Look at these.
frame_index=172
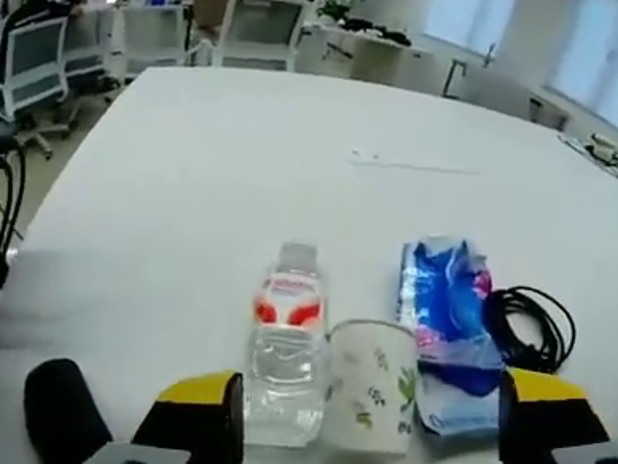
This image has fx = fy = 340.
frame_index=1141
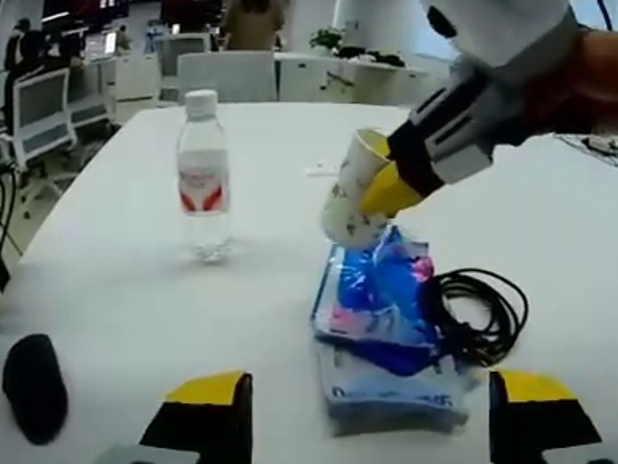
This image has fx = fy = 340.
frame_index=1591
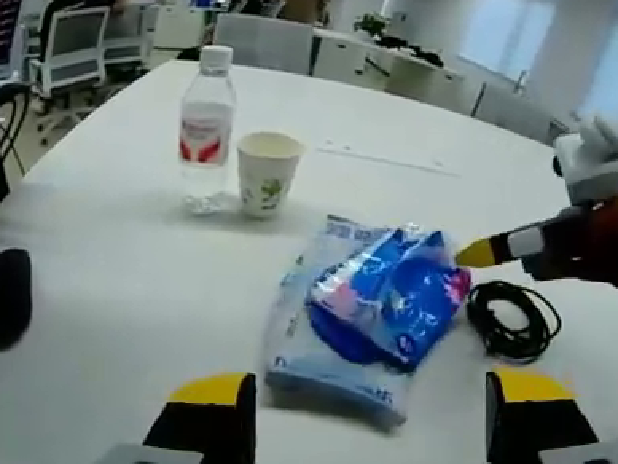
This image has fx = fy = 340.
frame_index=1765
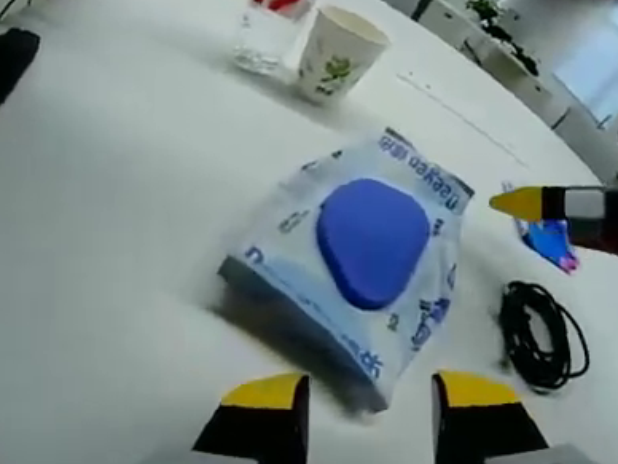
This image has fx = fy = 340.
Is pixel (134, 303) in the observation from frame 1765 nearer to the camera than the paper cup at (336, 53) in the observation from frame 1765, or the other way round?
Pixel (134, 303) in the observation from frame 1765.

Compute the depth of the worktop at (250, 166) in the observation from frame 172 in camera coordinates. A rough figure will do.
465 millimetres.

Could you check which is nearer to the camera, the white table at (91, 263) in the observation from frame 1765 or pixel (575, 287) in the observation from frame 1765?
The white table at (91, 263) in the observation from frame 1765.

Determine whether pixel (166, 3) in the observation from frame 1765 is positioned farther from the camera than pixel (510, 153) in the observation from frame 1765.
No.

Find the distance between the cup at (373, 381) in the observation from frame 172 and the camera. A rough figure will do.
175 millimetres.

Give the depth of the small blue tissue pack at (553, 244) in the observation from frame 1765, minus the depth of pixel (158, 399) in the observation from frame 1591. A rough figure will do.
153 millimetres.

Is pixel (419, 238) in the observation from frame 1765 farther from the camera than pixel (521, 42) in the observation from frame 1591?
No.

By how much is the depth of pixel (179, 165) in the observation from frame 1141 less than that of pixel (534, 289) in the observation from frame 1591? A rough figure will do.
63 millimetres.

